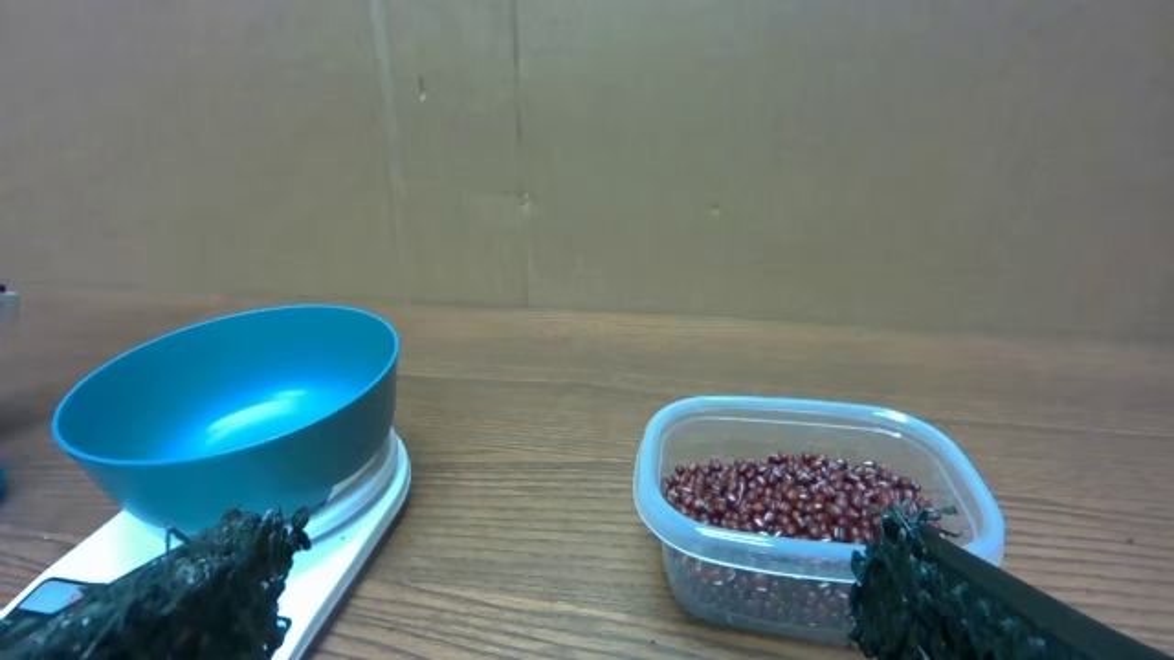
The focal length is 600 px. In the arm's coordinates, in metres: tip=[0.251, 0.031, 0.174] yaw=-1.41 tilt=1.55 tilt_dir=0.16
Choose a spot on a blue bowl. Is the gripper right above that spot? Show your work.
Blue bowl: at (230, 418)
Where the gripper would land: below the image
Offset right in the image ≈ -0.232 m
Offset up in the image ≈ 0.246 m
Image right, in the arm's axes = (cos(yaw), sin(yaw)) = (cos(-1.41), sin(-1.41)) = (0.160, -0.987)
Image up, in the arm's axes = (-sin(yaw), cos(yaw)) = (0.987, 0.160)
Move = offset right * image right + offset up * image up = -0.232 * (0.160, -0.987) + 0.246 * (0.987, 0.160) = (0.206, 0.268) m
Goal = tip + move = (0.251, 0.031) + (0.206, 0.268) = (0.457, 0.299) m
Distance to move = sqrt(0.206^2 + 0.268^2) = 0.338 m
Lined up (within 0.02 m)? 0.338 >= 0.02, so no
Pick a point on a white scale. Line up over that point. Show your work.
White scale: at (349, 525)
Where the gripper would land: below the image
Offset right in the image ≈ -0.131 m
Offset up in the image ≈ 0.173 m
Image right, in the arm's axes = (cos(yaw), sin(yaw)) = (cos(-1.41), sin(-1.41)) = (0.160, -0.987)
Image up, in the arm's axes = (-sin(yaw), cos(yaw)) = (0.987, 0.160)
Move = offset right * image right + offset up * image up = -0.131 * (0.160, -0.987) + 0.173 * (0.987, 0.160) = (0.150, 0.157) m
Goal = tip + move = (0.251, 0.031) + (0.150, 0.157) = (0.401, 0.188) m
Distance to move = sqrt(0.150^2 + 0.157^2) = 0.217 m
Lined up to begin with (within 0.02 m)? 0.217 >= 0.02, so no
